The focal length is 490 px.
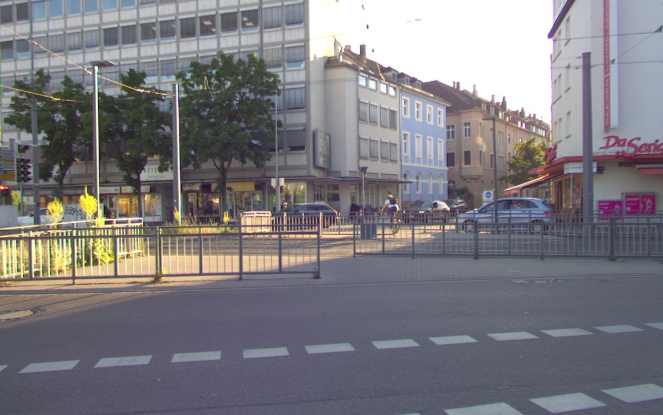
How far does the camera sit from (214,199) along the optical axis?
3983 centimetres

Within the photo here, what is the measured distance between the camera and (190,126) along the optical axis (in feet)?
106

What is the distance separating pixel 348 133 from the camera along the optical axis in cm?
4129

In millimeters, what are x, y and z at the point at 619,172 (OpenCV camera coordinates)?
(14631, -1741, 25651)

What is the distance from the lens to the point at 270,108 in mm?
34501

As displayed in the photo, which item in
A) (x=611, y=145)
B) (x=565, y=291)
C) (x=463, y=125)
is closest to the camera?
(x=565, y=291)

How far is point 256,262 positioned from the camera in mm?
10700

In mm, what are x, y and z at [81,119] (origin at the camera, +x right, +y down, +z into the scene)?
(-19571, -6677, 38014)

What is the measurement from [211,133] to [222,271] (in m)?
24.0

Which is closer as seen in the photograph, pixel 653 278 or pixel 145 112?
pixel 653 278

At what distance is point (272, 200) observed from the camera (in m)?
39.2

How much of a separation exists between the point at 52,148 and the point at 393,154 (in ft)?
95.1

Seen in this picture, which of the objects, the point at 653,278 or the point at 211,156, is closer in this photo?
the point at 653,278

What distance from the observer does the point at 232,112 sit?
31489 millimetres

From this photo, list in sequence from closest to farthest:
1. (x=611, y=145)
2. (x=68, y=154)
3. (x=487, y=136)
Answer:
(x=611, y=145) → (x=68, y=154) → (x=487, y=136)

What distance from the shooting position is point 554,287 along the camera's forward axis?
7704 millimetres

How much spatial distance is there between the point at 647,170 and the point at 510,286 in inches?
761

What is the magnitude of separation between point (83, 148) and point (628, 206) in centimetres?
3993

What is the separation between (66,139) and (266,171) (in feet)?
47.3

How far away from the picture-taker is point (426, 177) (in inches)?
2099

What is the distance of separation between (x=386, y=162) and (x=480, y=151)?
2344 centimetres

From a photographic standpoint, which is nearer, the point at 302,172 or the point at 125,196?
the point at 302,172

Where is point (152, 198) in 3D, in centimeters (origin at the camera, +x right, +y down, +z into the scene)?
(-1497, -76, 4080)
